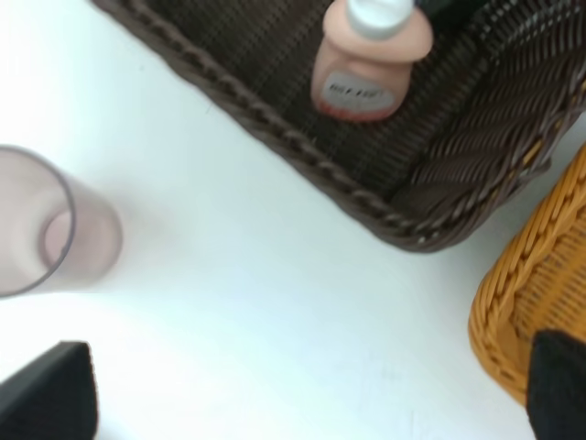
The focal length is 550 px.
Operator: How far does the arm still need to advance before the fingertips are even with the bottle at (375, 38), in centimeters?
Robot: 16.3 centimeters
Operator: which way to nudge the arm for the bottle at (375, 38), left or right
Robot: right
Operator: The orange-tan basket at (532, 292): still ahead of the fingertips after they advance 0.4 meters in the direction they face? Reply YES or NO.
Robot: NO
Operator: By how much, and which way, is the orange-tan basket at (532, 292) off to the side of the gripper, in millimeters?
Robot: 143 millimeters to the right
